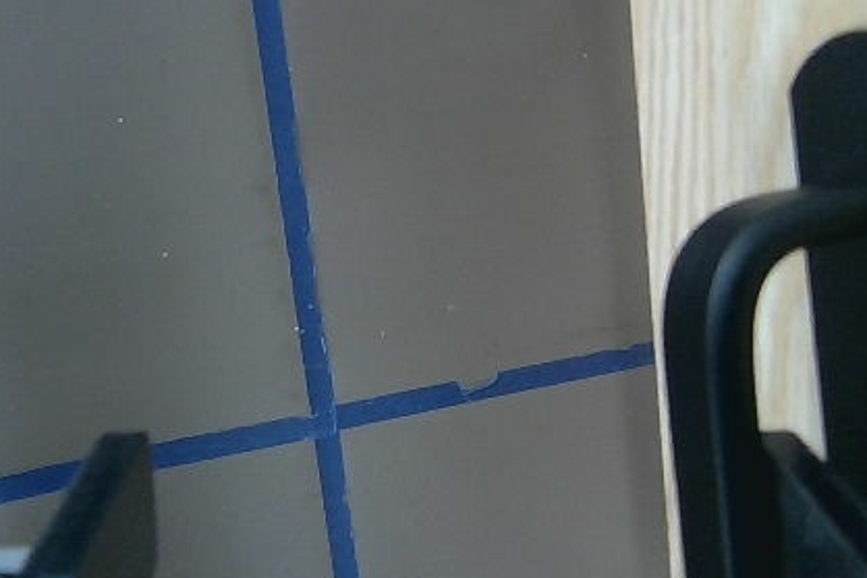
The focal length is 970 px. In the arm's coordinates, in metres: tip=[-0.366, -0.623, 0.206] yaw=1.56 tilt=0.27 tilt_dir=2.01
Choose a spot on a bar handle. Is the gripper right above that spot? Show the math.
Bar handle: at (718, 438)
Spot straight below the gripper: (284, 284)
Error right in the image: about 0.033 m
Error up in the image: about 0.009 m, after correcting for the viewing angle (in raw pixels, the point is below the landing spot)
Image right, in the arm's axes = (cos(yaw), sin(yaw)) = (cos(1.56), sin(1.56)) = (0.011, 1.000)
Image up, in the arm's axes = (-sin(yaw), cos(yaw)) = (-1.000, 0.011)
Move = error right * image right + error up * image up = 0.033 * (0.011, 1.000) + 0.009 * (-1.000, 0.011) = (-0.009, 0.033) m
Target = tip + move = (-0.366, -0.623) + (-0.009, 0.033) = (-0.375, -0.590) m
Length of the move = sqrt((-0.009)^2 + 0.033^2) = 0.034 m
Lined up (within 0.02 m)? 0.034 >= 0.02, so no
